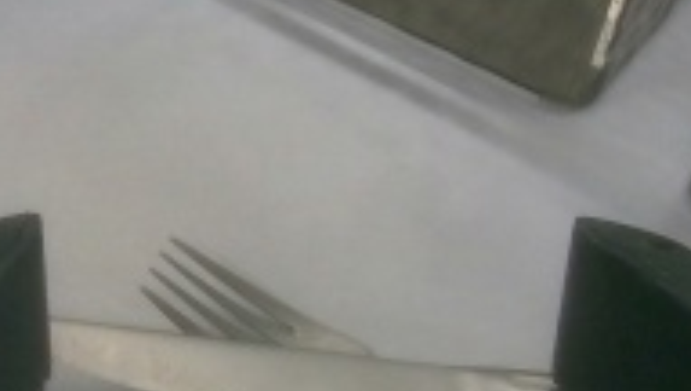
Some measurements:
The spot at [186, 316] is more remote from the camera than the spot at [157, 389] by 1.3 in.
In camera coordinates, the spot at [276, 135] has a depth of 9.8 in.
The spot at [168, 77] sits 10.5 in from the camera.
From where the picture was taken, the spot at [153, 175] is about 9.4 in away.
